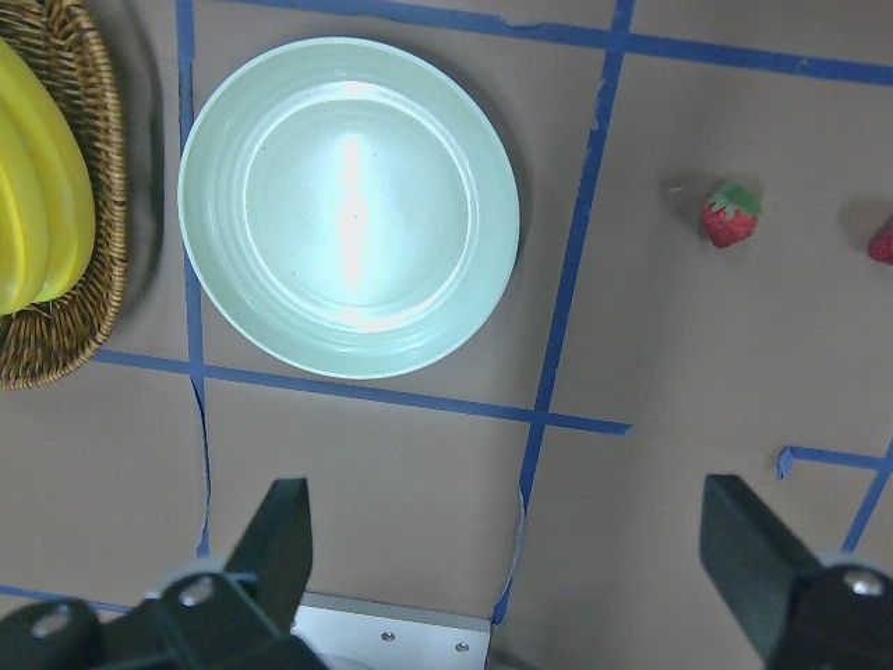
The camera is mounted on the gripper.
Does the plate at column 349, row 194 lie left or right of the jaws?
Left, as far as I can tell.

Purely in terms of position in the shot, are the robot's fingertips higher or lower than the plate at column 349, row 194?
In the shot, the robot's fingertips appear lower than the plate at column 349, row 194.

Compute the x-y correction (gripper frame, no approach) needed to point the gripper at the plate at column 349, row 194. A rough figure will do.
Go 8 cm to the left and 7 cm up.

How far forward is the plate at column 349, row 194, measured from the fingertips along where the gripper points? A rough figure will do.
24 cm.

